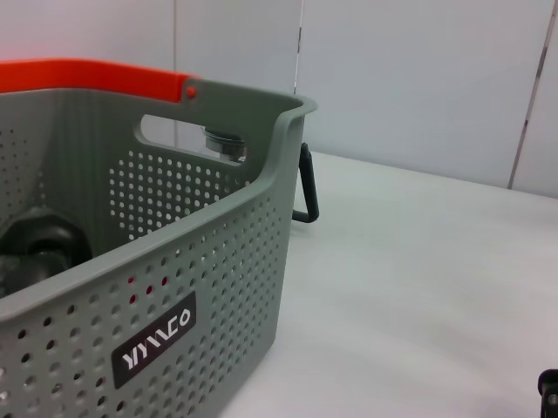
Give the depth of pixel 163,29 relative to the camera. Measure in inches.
about 23in
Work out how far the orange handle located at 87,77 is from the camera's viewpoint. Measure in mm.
about 459mm
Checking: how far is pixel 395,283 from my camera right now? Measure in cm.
about 53cm
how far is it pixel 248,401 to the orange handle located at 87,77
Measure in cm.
about 30cm
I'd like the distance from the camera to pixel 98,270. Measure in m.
about 0.20m
